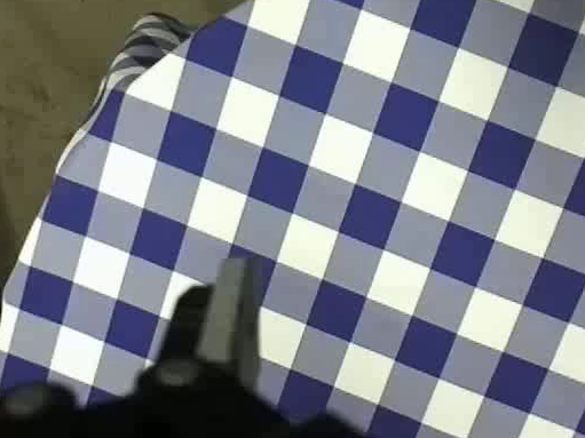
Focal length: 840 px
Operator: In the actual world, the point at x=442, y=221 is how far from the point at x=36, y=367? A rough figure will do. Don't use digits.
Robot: Fifteen inches
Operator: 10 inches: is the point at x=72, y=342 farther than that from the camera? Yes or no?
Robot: Yes
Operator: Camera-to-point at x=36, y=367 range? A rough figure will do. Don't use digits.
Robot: Thirty-one inches
